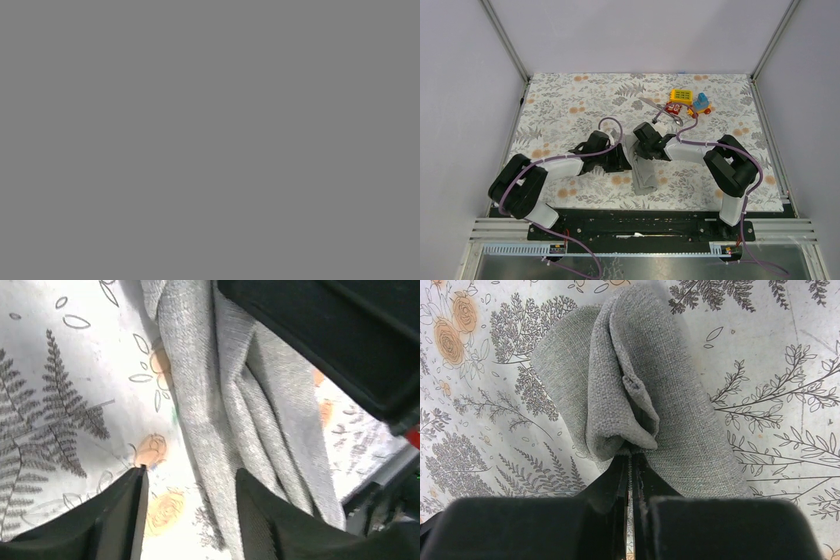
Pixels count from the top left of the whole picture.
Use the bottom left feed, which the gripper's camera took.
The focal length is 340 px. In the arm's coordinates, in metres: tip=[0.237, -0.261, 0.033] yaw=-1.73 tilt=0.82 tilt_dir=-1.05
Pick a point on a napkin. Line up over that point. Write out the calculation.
Napkin: at (228, 394)
Spot straight below the gripper: (158, 453)
Error right in the image ≈ 0.033 m
Error up in the image ≈ 0.027 m
Image right, in the arm's axes = (cos(yaw), sin(yaw)) = (cos(-1.73), sin(-1.73)) = (-0.159, -0.987)
Image up, in the arm's axes = (-sin(yaw), cos(yaw)) = (0.987, -0.159)
Move = error right * image right + error up * image up = 0.033 * (-0.159, -0.987) + 0.027 * (0.987, -0.159) = (0.021, -0.037) m
Goal = tip + move = (0.237, -0.261) + (0.021, -0.037) = (0.258, -0.298) m
Length of the move = sqrt(0.021^2 + (-0.037)^2) = 0.043 m
Lined up to begin with (within 0.02 m)? 0.043 >= 0.02, so no
